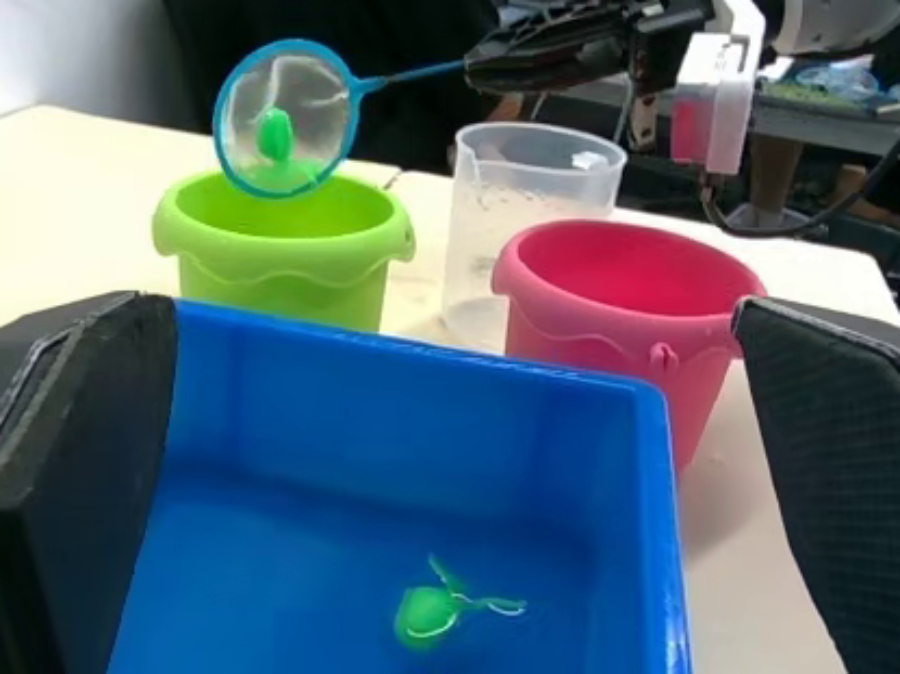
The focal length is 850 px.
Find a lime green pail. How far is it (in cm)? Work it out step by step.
Location: (309, 256)
Endpoints: (154, 216), (388, 260)
Span in pixels = √((388 − 154)² + (260 − 216)²) = 238 px
Physical span ≈ 9.8 cm
Depth = focal length × physical span / span in pixels = 850 × 9.8 / 238 = 35.0 cm
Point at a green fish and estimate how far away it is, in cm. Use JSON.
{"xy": [428, 614], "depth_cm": 24.8}
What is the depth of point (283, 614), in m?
0.26
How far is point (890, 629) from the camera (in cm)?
6.8
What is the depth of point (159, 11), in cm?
93.0
